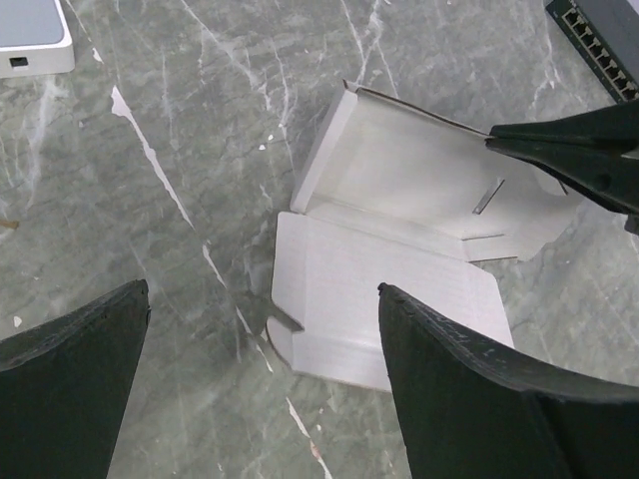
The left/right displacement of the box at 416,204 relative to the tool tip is 4 inches right.
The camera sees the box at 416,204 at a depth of 11 inches.
